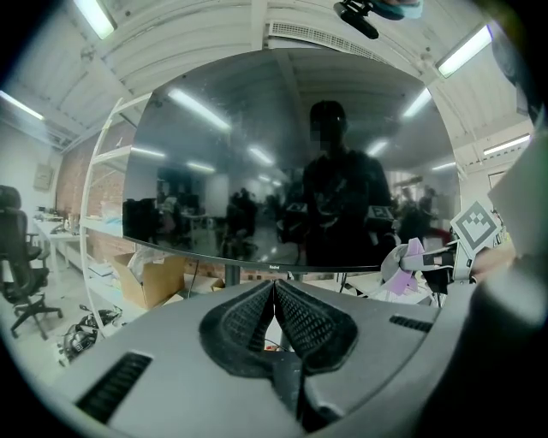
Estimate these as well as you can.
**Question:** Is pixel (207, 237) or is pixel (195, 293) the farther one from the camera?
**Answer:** pixel (195, 293)

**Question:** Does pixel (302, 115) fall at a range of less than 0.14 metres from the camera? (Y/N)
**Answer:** N

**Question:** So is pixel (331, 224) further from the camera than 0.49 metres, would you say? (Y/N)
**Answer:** N

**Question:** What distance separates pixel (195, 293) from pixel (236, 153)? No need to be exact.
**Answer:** roughly 0.90 metres

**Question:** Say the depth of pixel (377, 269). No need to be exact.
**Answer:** roughly 0.24 metres

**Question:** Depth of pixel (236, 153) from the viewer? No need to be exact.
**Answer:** roughly 0.28 metres

